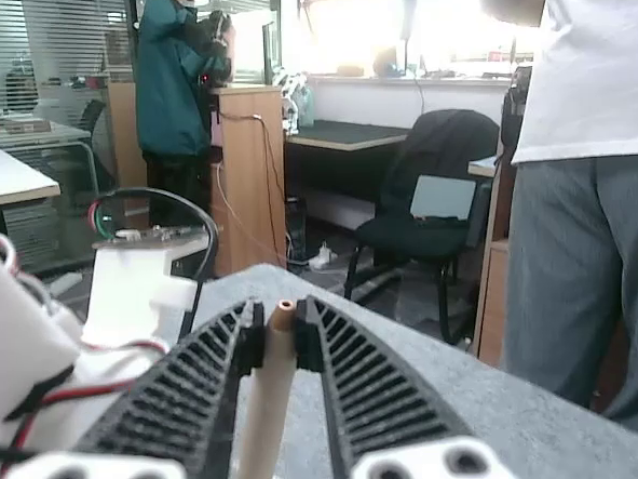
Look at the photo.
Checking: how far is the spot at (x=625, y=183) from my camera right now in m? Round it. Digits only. 0.6
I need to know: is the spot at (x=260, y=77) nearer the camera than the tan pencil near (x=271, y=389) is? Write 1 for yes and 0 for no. 0
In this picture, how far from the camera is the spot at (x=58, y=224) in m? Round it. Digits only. 2.1
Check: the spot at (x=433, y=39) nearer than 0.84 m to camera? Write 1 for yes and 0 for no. 0
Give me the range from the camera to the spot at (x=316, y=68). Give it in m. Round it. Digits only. 2.4
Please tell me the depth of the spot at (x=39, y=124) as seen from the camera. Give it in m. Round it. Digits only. 2.0
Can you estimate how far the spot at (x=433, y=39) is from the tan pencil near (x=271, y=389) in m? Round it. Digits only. 2.1
